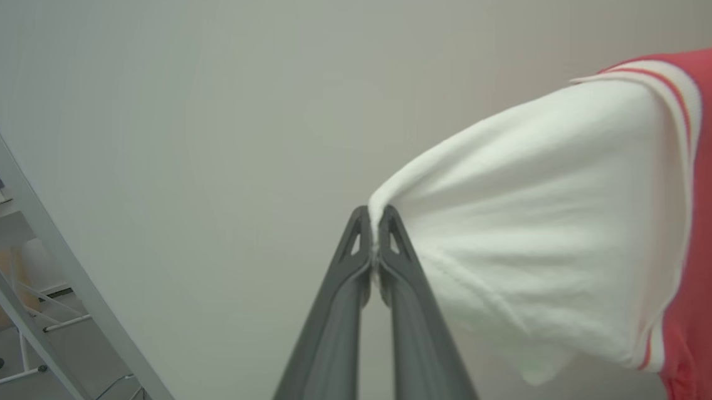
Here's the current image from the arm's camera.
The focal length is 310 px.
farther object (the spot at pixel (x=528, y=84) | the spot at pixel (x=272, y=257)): spot at pixel (x=272, y=257)
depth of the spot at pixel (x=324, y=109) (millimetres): 262
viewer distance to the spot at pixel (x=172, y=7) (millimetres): 279
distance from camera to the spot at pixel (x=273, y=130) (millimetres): 275
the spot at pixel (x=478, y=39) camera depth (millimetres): 263
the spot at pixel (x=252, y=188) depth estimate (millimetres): 284
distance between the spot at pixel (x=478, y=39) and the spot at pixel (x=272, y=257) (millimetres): 282
